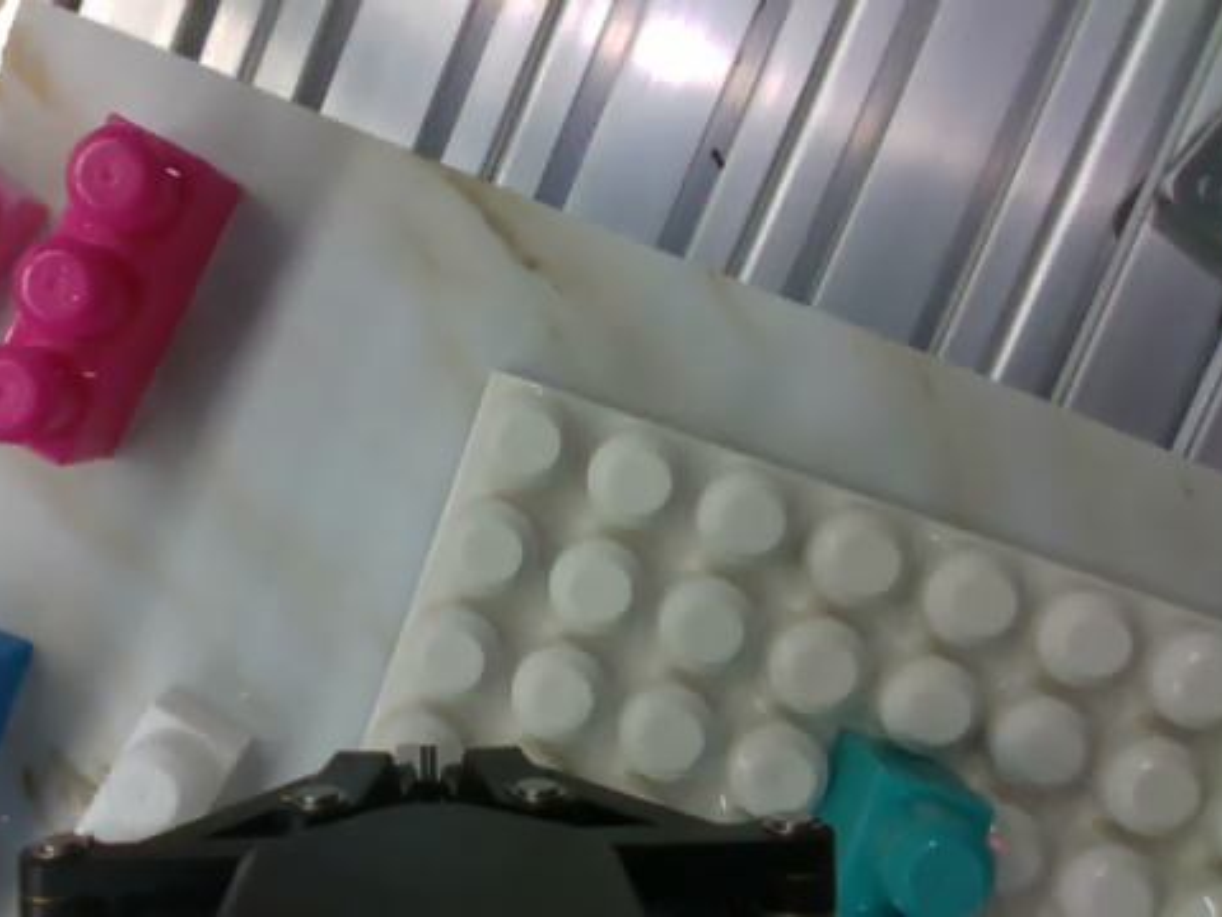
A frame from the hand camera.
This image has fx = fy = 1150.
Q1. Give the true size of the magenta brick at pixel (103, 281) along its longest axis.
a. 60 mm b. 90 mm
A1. b

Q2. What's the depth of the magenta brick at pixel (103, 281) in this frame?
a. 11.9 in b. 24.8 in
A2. a

